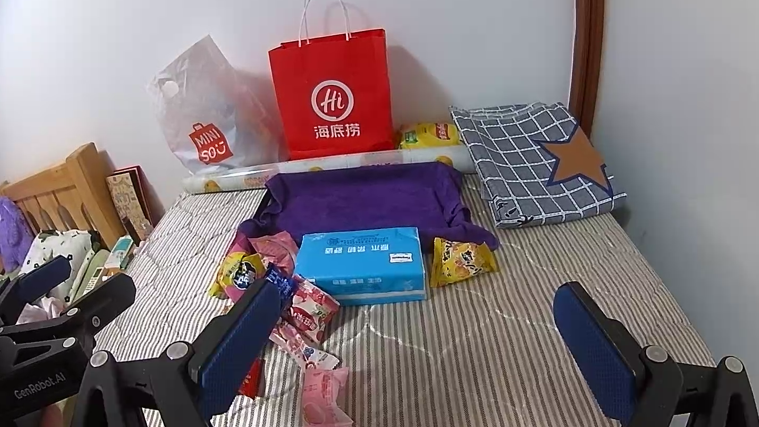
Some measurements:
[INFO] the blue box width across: 9.3 cm.
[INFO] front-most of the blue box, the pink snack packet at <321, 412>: The pink snack packet.
